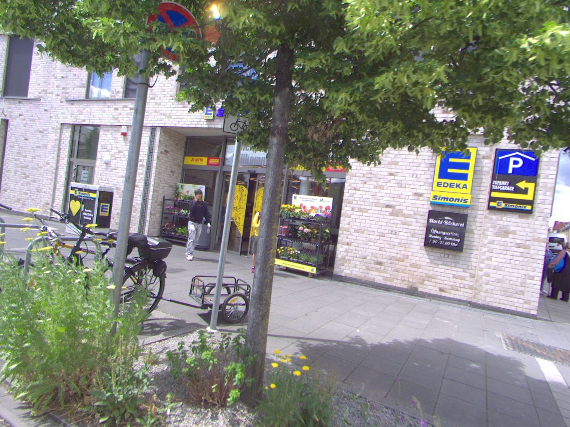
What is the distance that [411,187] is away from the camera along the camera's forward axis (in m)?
8.19

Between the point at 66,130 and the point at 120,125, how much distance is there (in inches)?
116

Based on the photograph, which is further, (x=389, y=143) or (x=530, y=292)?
(x=530, y=292)

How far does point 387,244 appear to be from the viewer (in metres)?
8.31

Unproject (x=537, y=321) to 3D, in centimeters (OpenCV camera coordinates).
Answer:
(499, 205, 689)

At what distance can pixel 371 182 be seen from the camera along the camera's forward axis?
28.1 ft

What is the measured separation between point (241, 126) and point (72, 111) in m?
12.0

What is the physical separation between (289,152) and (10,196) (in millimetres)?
15806

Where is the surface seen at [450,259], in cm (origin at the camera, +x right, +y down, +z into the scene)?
(368, 99, 776)

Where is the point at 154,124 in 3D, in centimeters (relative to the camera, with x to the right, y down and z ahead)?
(-424, -277, 1147)

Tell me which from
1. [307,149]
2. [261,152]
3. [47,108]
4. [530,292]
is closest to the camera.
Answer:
[307,149]

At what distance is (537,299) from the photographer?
7.00 meters

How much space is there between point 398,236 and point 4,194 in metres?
15.3

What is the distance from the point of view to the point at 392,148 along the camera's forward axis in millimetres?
2841

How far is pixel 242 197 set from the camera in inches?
439

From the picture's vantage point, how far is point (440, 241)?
7.75 metres

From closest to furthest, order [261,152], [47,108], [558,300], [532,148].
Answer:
[532,148] → [261,152] → [558,300] → [47,108]

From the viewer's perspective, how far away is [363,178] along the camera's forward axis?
8.55 meters

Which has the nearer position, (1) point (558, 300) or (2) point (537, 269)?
(2) point (537, 269)

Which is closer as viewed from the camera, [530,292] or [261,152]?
[261,152]

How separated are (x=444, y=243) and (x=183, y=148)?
9028mm

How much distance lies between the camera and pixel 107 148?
12439 millimetres

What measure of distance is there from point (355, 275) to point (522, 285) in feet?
11.2
